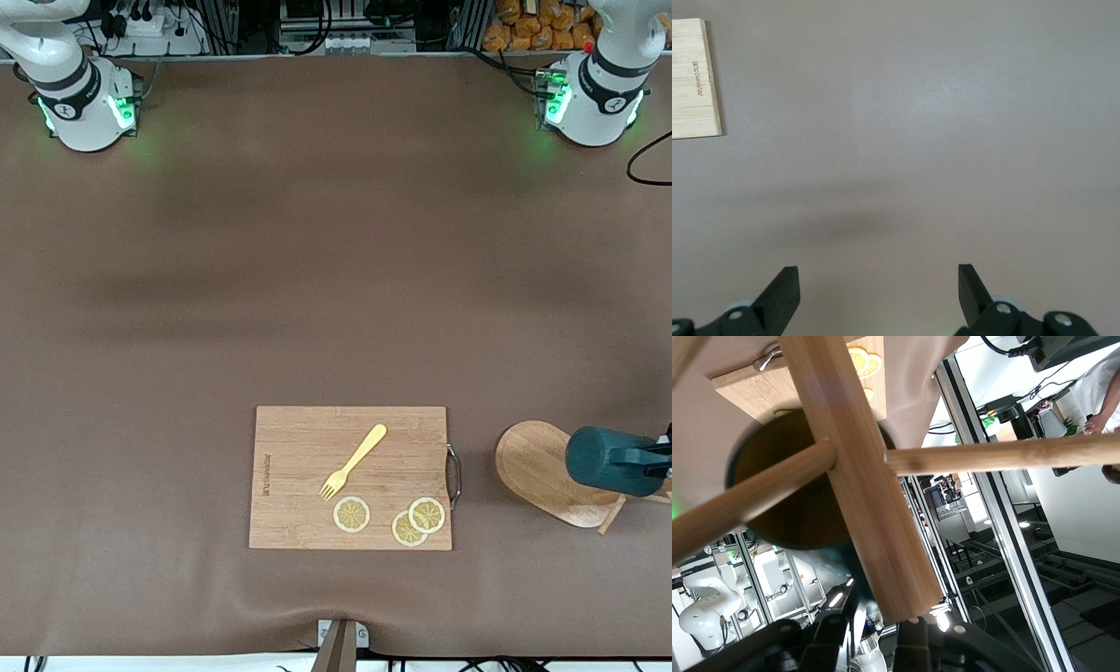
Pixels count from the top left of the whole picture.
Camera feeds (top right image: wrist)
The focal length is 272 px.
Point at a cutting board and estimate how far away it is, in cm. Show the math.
Position in the image: (692, 77)
Opposite edges: (696, 18), (696, 136)
Apparent size = 136 - 18 = 118 px
Actual size ≈ 23.9 cm
Distance = focal length · actual size / apparent size = 272 · 23.9 / 118 = 55.1 cm
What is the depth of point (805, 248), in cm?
62.7
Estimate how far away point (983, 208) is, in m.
0.611
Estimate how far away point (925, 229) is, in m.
0.619
